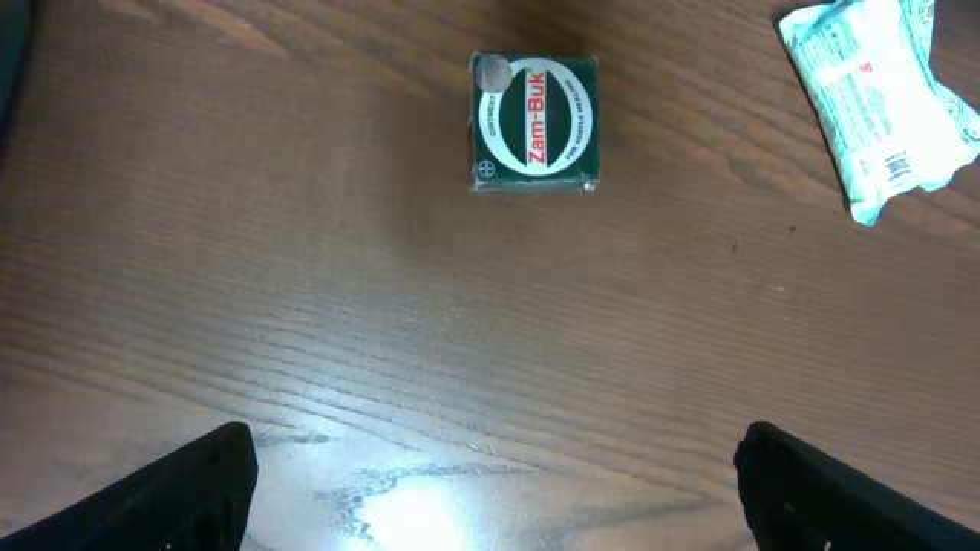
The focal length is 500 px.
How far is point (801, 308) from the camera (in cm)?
28.8
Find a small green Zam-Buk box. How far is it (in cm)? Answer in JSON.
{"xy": [536, 91], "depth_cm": 23.8}
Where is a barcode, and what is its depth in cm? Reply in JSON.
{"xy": [896, 163], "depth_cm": 27.2}
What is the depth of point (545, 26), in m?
0.262
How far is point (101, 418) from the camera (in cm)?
23.8
